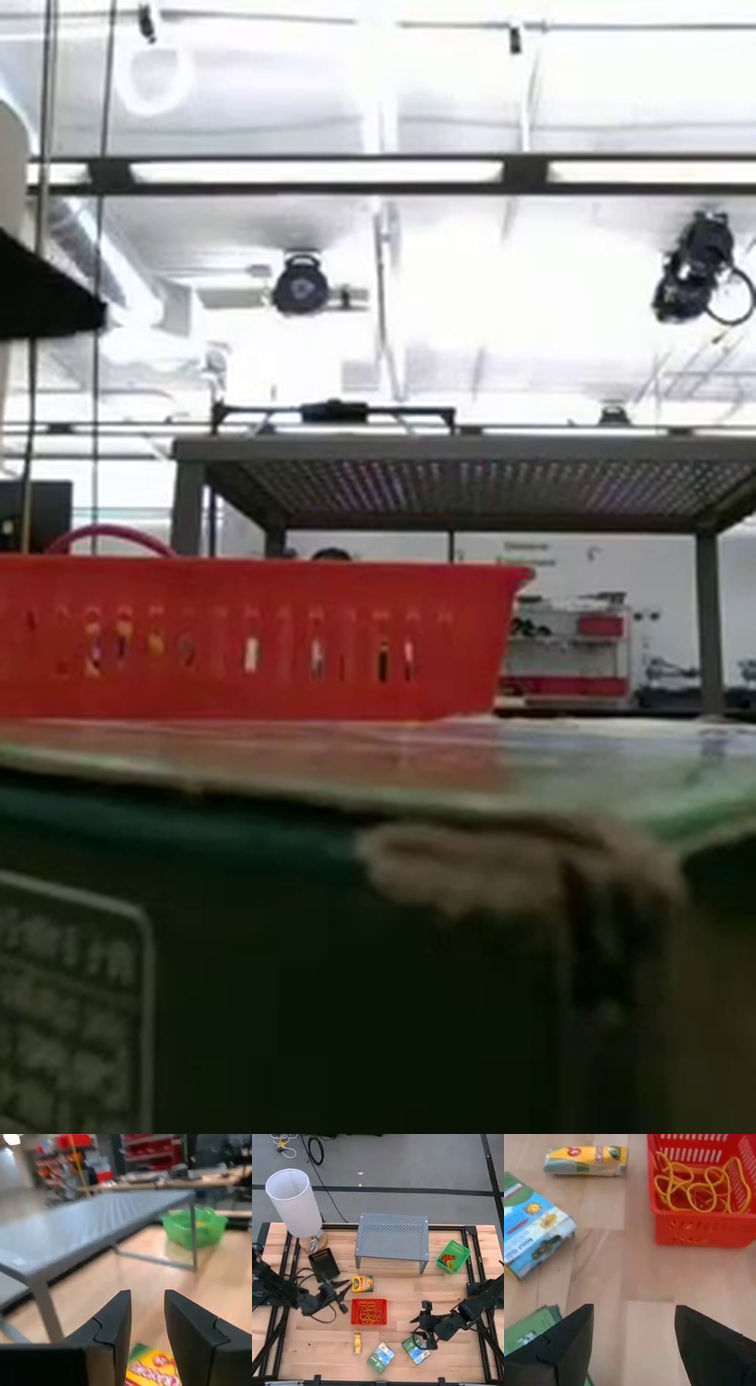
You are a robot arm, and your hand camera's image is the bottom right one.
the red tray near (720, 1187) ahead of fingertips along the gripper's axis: 199 mm
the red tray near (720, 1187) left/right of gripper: right
